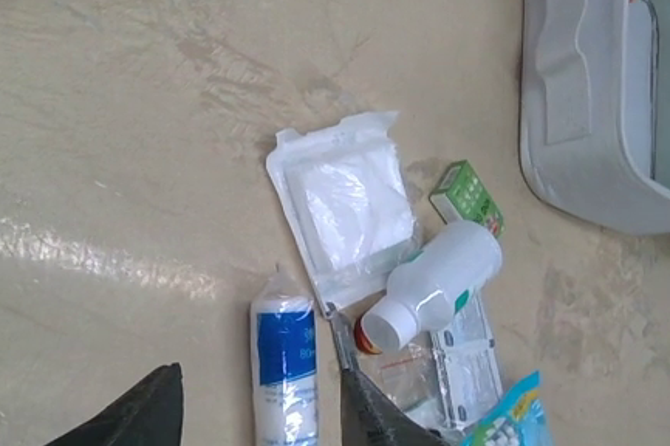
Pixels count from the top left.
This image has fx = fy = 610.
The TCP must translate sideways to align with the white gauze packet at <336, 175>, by 1.3 inches right.
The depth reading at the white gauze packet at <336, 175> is 13.1 inches.
